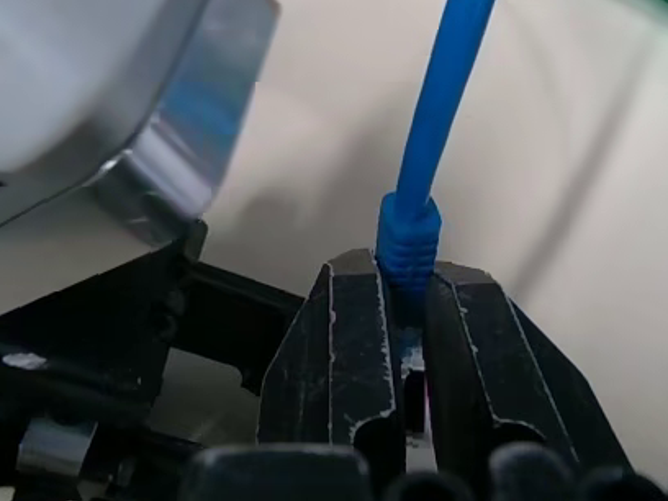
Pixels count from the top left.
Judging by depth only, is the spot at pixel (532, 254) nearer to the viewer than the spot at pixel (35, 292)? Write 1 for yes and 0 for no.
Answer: 0
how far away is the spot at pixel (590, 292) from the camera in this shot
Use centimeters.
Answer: 17.1
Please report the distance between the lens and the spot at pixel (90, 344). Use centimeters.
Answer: 8.8
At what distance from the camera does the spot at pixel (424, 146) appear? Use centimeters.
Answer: 9.4
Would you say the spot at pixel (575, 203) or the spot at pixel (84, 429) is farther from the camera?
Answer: spot at pixel (575, 203)
